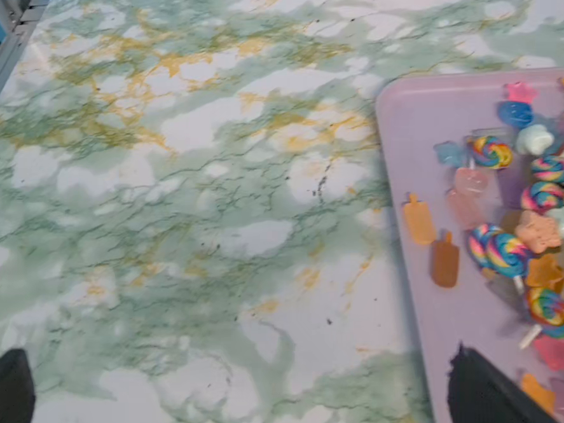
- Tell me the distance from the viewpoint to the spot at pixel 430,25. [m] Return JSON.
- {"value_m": 0.41}
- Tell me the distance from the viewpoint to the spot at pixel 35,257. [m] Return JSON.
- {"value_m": 0.31}
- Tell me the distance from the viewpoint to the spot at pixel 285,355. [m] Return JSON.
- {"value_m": 0.29}
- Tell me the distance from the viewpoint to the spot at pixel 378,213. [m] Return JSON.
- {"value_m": 0.33}
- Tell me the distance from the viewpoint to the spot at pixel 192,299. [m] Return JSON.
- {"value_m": 0.30}
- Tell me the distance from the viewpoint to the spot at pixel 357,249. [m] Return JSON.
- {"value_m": 0.31}
